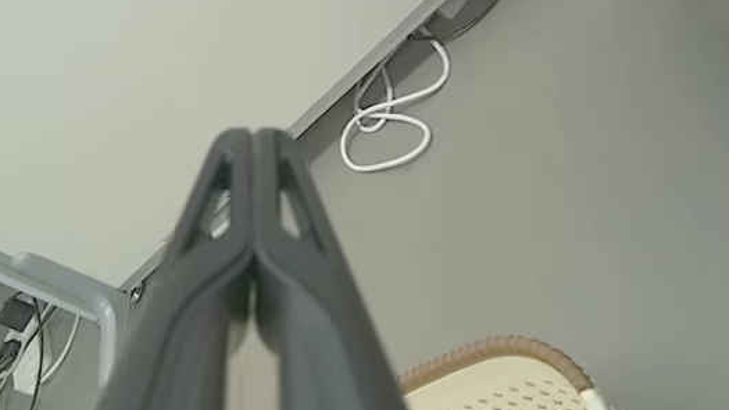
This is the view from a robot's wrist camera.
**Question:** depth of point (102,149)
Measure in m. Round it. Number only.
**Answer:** 0.85

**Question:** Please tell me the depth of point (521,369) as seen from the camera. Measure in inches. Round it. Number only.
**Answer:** 18

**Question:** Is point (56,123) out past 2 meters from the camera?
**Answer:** No

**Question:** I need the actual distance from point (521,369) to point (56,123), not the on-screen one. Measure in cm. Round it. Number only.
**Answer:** 63

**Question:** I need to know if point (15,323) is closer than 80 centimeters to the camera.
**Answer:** No

